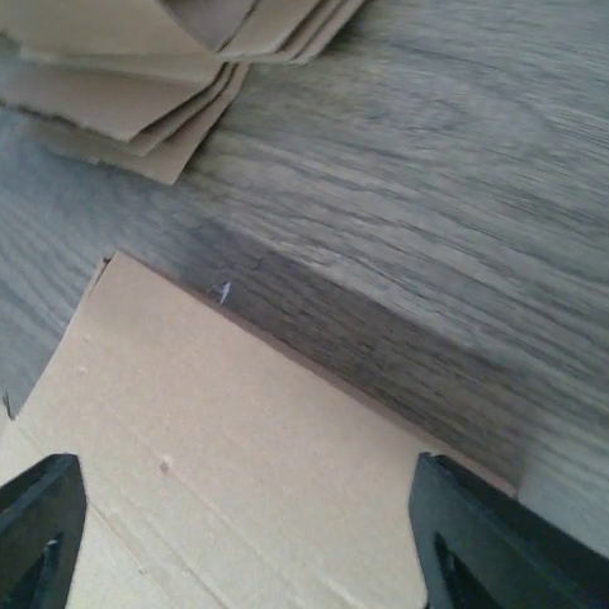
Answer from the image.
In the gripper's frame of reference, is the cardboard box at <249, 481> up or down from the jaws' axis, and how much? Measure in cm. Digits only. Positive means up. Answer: -5
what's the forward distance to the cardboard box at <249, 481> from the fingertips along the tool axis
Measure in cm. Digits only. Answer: 5
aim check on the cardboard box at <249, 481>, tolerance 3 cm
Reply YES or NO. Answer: NO
